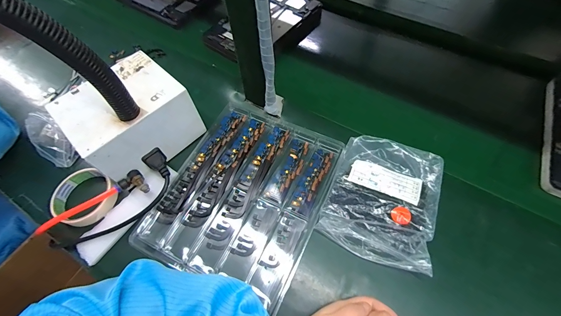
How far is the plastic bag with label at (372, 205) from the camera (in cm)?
36.8
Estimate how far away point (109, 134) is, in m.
0.356
